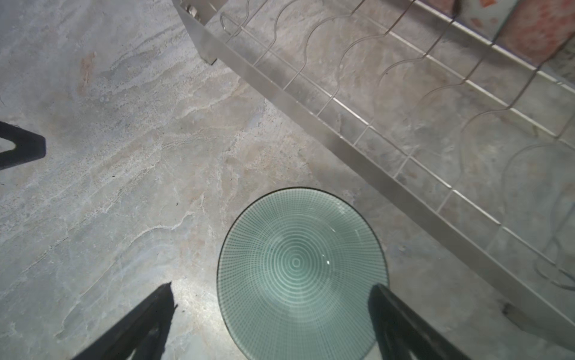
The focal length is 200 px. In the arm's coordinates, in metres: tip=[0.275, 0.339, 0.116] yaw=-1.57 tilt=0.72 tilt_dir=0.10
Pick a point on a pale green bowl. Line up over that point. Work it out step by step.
Pale green bowl: pixel (301, 270)
Where the gripper would land: (276, 274)
Error right in the picture ≈ 0.019 m
Error up in the picture ≈ 0.002 m
Picture right, in the arm's axes = (cos(yaw), sin(yaw)) = (cos(-1.57), sin(-1.57)) = (0.001, -1.000)
Picture up, in the arm's axes = (-sin(yaw), cos(yaw)) = (1.000, 0.001)
Move = error right * picture right + error up * picture up = 0.019 * (0.001, -1.000) + 0.002 * (1.000, 0.001) = (0.002, -0.019) m
New position = tip + move = (0.275, 0.339) + (0.002, -0.019) = (0.277, 0.320) m
Distance to move = sqrt(0.002^2 + (-0.019)^2) = 0.019 m
Lined up before moving (within 0.02 m)? 0.019 < 0.02, so yes
